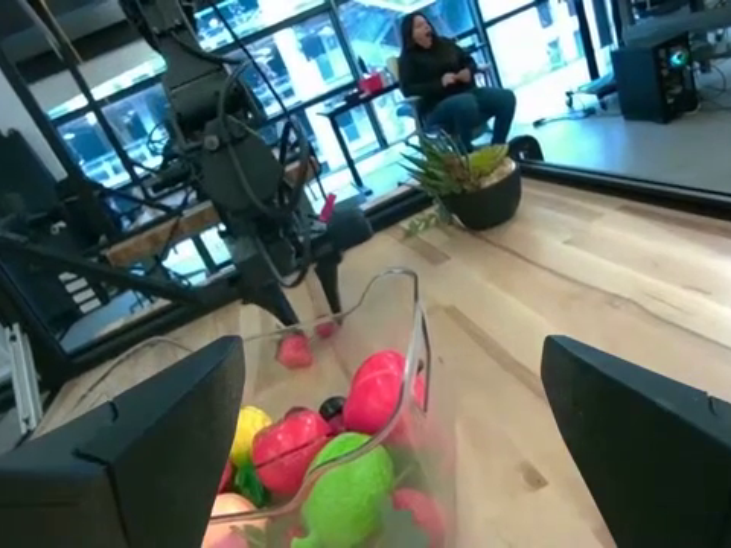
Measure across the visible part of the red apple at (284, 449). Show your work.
Real size ≈ 5.1 cm
Edges: (264, 485), (307, 410)
Apparent size = √((307 − 264)² + (485 − 410)²) = 86 px
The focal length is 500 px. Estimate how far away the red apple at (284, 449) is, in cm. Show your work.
Distance from the camera = focal length × real size ÷ apparent size = 500 × 5.1 ÷ 86 = 29.7 cm
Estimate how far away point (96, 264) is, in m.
0.693
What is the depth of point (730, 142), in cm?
251.9
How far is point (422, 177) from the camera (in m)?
0.610
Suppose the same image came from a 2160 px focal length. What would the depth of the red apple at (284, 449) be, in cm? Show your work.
Distance from the camera = focal length × real size ÷ apparent size = 2160 × 5.1 ÷ 86 = 128.1 cm
